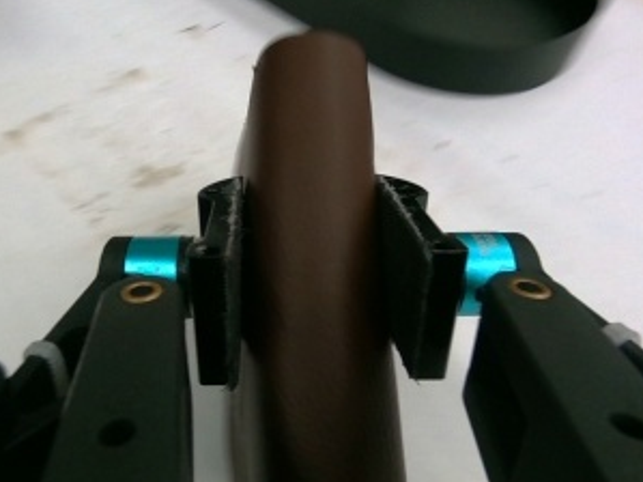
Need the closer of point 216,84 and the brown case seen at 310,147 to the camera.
It's the brown case seen at 310,147.

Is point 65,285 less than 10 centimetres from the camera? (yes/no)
No

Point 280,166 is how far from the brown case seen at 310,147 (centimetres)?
It's about 0.8 centimetres.

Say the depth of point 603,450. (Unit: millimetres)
I'd estimate 53 millimetres.

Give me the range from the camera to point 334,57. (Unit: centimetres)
Roughly 11.1 centimetres from the viewpoint.

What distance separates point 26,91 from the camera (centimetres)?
The camera is 22.3 centimetres from point 26,91.

